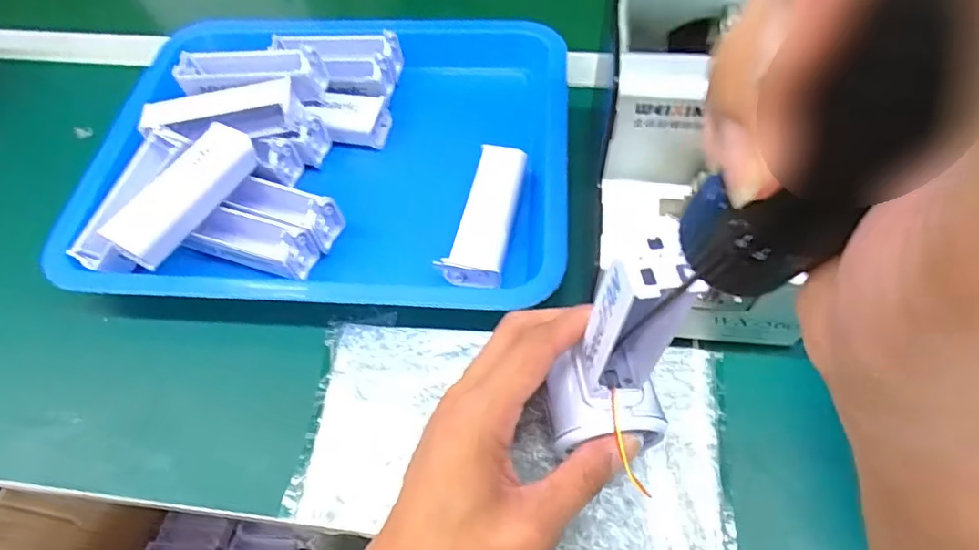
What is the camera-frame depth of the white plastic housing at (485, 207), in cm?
37.7
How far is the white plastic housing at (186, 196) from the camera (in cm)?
35.8
